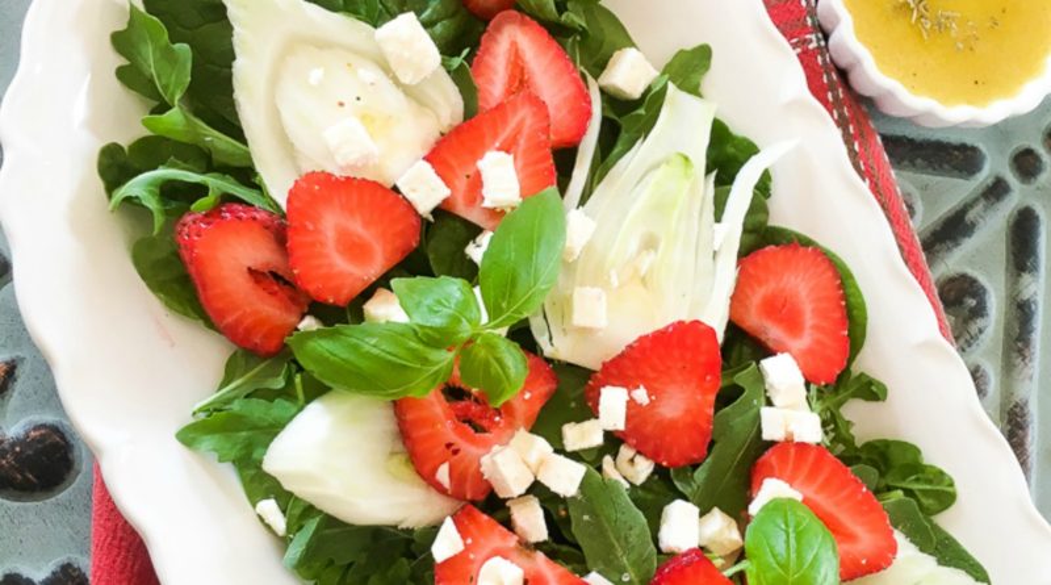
Distance from the basil leaf at 373,359 to the halved strawberry at 468,429?
a) 3.9 cm
b) 1.5 cm
c) 2.4 cm
d) 1.0 cm
a) 3.9 cm
How far from the camera would you say the basil leaf at 373,359 is?
a) 24.0 cm
b) 41.9 cm
b) 41.9 cm
What's the as-the-crow-flies distance from point 656,377 to the white feta cube at 409,49?
a) 2.5 cm
b) 1.3 cm
c) 9.8 cm
d) 5.0 cm
c) 9.8 cm
At what distance from the camera does the white feta cube at 409,49 appear?
a) 14.2 cm
b) 45.0 cm
c) 25.3 cm
b) 45.0 cm
In this picture, how far from the camera is the halved strawberry at 468,429?
a) 73.6 cm
b) 27.2 cm
c) 44.7 cm
d) 16.5 cm
c) 44.7 cm
How far apart, point to point, are point 141,466 and point 761,462?
a) 23.8 cm
b) 6.0 cm
c) 15.0 cm
d) 9.5 cm
c) 15.0 cm
How far does the camera sit from point 141,466?
a) 70.8 cm
b) 15.6 cm
c) 25.9 cm
d) 42.8 cm
d) 42.8 cm
Range to point 656,377?
a) 27.5 cm
b) 127.5 cm
c) 45.9 cm
d) 76.5 cm
c) 45.9 cm
